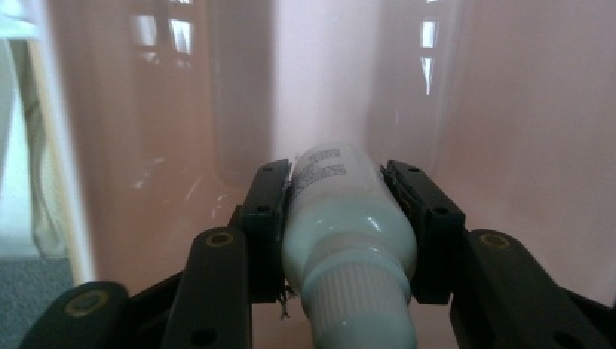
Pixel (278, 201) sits 8.0 cm from the camera.
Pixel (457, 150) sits 20.8 cm from the camera.
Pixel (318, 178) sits 8.2 cm from the camera.
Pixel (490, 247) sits 6.9 cm from the camera.
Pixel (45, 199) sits 23.0 cm from the camera.
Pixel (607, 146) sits 21.7 cm from the camera.
